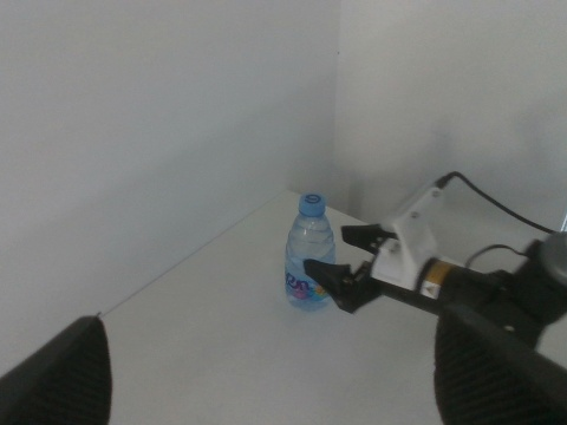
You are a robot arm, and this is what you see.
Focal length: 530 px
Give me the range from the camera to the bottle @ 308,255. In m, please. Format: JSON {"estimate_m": 0.659}
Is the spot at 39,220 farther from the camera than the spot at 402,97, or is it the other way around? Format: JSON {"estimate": "spot at 402,97"}
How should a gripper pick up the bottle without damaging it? Close gently around the middle of its body and keep it upright, since squeezing too hard could dent it.
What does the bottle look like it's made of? It looks like it's made of clear, bluish plastic.
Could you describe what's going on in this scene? A bottle with a blue cap stands on a pale surface in the corner of plain, light-coloured walls. A dark and white robotic arm with an orange-brown band reaches toward it from the right. Two dark, blurry shapes at the bottom corners look like the fingers of the gripper carrying the camera.
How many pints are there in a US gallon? There are eight US pints in a US gallon.
